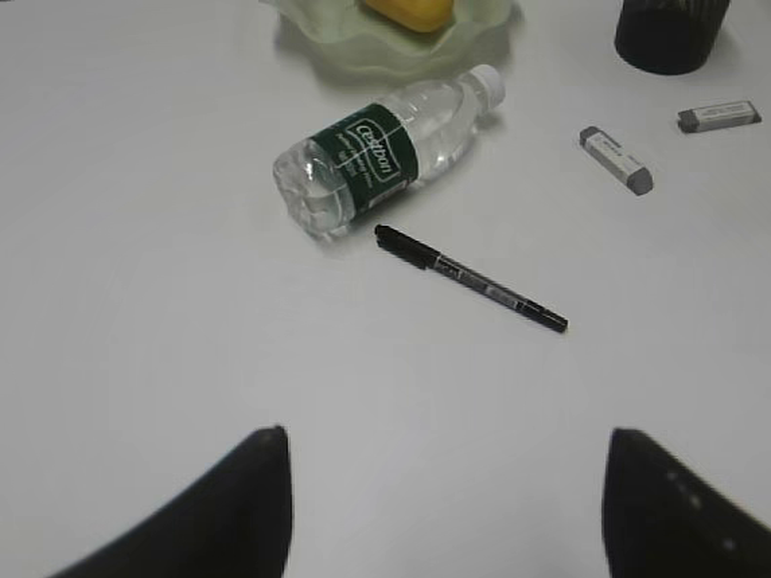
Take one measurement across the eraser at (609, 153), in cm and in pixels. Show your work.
Actual size ≈ 6.7 cm
Edge pixels: (583, 130), (651, 190)
Size in pixels = √((651 - 583)² + (190 - 130)²) = 91 px
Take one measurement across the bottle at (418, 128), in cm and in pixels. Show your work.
Actual size ≈ 17.6 cm
Edge pixels: (289, 207), (500, 79)
Size in pixels = √((500 - 289)² + (207 - 79)²) = 247 px
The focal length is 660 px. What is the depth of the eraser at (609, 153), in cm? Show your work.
Depth = focal length × actual size / size in pixels = 660 × 6.7 / 91 = 48.6 cm
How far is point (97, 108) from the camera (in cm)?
51.8
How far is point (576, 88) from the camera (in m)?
0.53
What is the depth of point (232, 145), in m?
0.49
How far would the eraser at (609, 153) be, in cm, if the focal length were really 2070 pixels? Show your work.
Depth = focal length × actual size / size in pixels = 2070 × 6.7 / 91 = 152.4 cm
